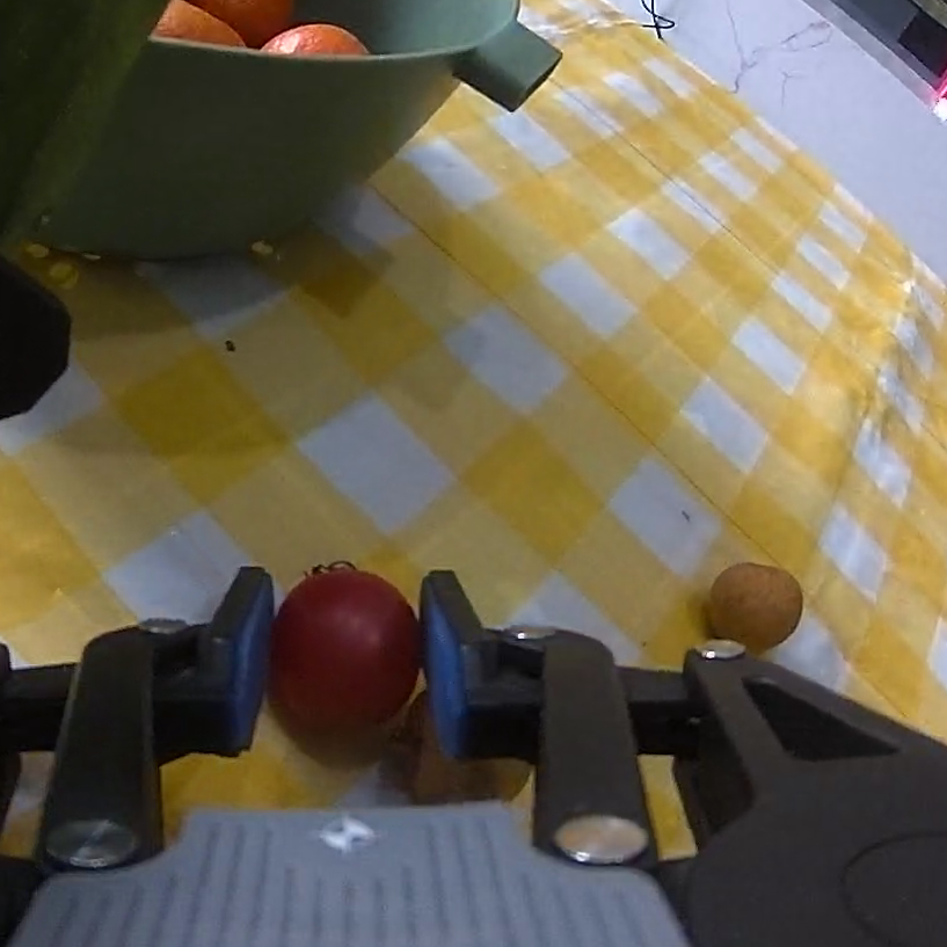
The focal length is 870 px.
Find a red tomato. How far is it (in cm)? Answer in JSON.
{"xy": [345, 632], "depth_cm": 15.0}
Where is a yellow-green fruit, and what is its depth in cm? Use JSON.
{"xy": [757, 601], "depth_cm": 19.6}
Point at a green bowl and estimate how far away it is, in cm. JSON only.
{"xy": [223, 151], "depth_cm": 16.5}
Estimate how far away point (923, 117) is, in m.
1.277
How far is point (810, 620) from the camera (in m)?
0.222
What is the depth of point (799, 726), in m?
0.075
